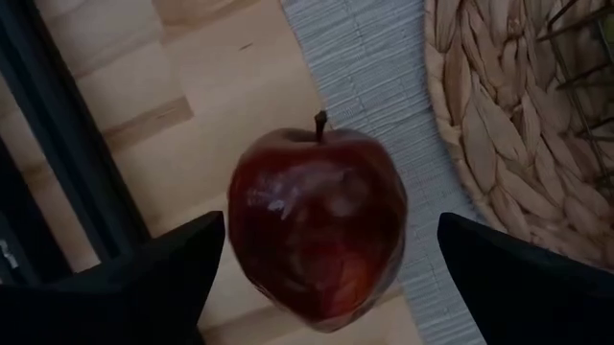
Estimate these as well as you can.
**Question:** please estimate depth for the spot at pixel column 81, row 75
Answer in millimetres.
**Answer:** Approximately 172 millimetres

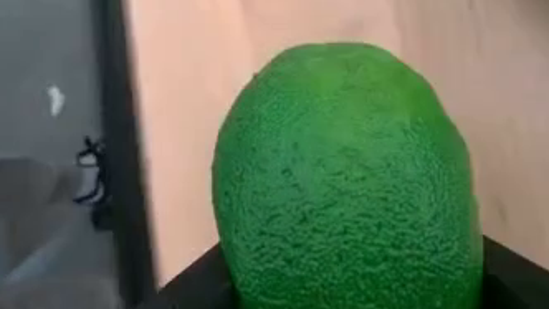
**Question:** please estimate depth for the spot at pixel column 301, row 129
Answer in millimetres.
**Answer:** Approximately 79 millimetres

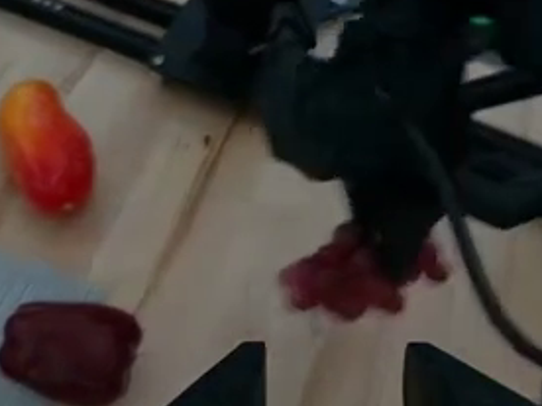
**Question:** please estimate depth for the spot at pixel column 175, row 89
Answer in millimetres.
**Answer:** Approximately 608 millimetres

